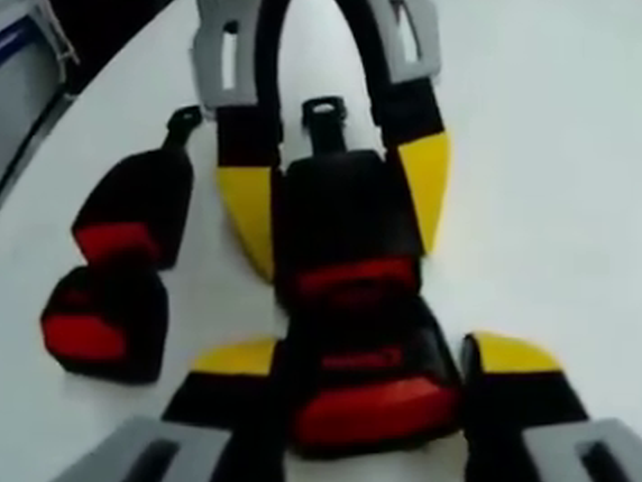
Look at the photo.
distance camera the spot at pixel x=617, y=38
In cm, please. Somewhere near 29.9 centimetres.
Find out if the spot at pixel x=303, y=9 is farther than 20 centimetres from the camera yep
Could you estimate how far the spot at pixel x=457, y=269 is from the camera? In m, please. 0.150 metres.
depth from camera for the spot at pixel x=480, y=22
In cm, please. Approximately 34.5 centimetres.
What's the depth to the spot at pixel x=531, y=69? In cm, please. About 25.9 centimetres from the camera.
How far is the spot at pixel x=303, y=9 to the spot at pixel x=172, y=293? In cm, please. approx 43.1 centimetres
